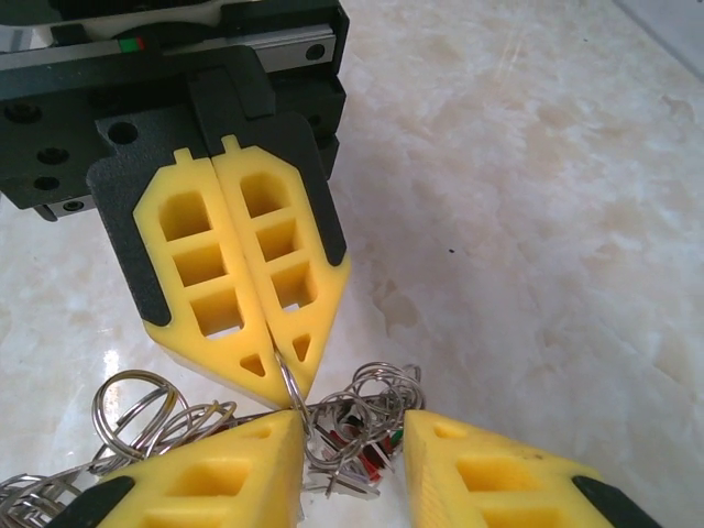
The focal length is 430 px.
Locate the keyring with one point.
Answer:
(361, 413)

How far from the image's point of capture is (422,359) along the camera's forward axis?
0.951 ft

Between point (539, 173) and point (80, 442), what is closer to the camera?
point (80, 442)

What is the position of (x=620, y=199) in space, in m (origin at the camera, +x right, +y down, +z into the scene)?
(0.236, -0.061, 0.377)

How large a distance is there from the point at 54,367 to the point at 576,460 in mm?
331

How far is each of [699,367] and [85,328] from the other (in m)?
0.42

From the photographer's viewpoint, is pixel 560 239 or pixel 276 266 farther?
pixel 560 239

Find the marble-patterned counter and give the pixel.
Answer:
(528, 220)

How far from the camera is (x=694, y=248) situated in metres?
0.35

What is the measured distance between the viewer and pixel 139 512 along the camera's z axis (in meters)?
0.06

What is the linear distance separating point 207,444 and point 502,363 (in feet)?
0.83

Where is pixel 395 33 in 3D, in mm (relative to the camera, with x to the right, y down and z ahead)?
(50, -273, 499)

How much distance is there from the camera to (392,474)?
0.825 ft

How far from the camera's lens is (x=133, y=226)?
93 mm

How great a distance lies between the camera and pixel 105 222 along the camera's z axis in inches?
3.61

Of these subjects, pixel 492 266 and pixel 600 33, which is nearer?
pixel 492 266

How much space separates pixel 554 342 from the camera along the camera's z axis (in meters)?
0.30

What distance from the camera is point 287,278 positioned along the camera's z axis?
10.8 cm

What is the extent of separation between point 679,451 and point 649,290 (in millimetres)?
117
